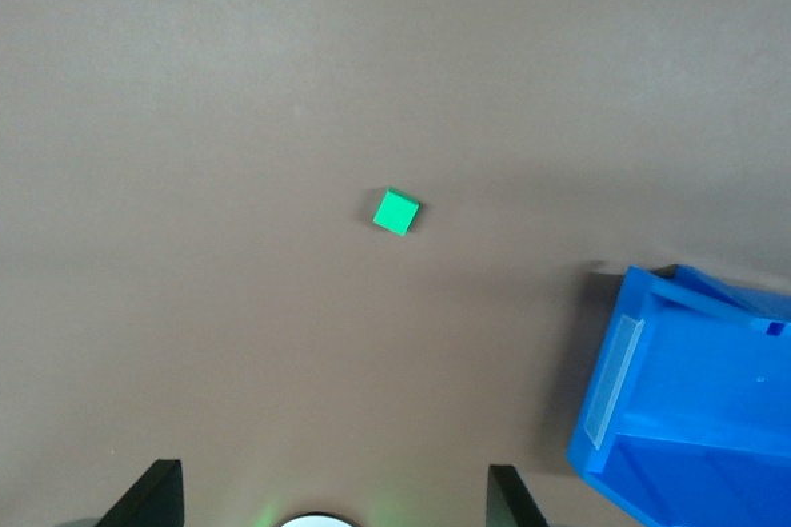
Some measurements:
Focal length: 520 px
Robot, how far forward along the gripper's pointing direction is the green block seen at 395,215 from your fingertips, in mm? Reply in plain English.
The axial distance from the jaws to the green block seen at 395,215 is 385 millimetres.
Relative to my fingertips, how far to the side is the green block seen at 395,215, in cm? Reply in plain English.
The side offset from the fingertips to the green block seen at 395,215 works out to 3.8 centimetres right.
